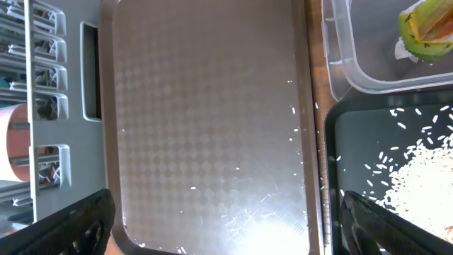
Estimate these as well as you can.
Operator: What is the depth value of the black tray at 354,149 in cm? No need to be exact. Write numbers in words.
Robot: Twenty-three centimetres
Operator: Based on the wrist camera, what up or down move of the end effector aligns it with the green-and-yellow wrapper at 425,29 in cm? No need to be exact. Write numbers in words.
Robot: Seven centimetres up
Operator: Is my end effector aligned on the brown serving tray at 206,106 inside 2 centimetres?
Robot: No
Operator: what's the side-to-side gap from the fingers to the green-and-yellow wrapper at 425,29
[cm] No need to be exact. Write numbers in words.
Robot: Fifteen centimetres right
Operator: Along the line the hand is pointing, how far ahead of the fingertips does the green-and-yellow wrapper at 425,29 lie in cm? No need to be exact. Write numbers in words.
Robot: Twelve centimetres
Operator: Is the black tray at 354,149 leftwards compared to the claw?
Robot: No
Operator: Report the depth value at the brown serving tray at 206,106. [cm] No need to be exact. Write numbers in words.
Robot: Twenty-nine centimetres
